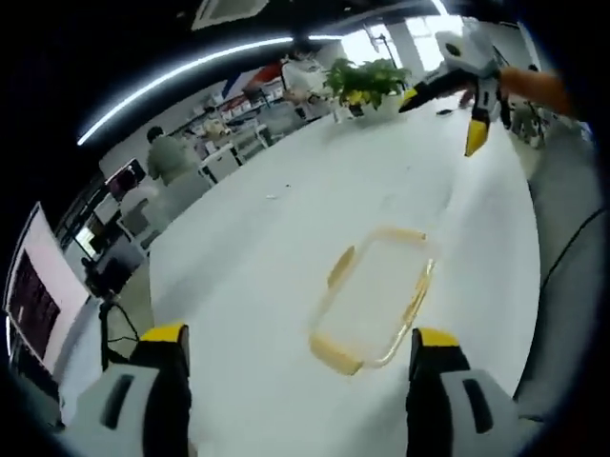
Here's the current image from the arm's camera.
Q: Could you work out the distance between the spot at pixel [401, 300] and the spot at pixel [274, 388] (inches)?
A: Roughly 7.0 inches in a straight line.
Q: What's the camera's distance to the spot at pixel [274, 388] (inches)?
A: I'd say 7.1 inches.
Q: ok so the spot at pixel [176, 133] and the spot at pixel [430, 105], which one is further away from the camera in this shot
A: The spot at pixel [176, 133] sits farther back.
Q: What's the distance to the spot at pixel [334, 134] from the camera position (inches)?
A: Looks like 30.9 inches.
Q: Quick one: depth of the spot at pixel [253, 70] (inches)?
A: Close to 164.2 inches.
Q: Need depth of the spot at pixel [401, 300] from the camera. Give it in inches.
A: The depth is 7.9 inches.
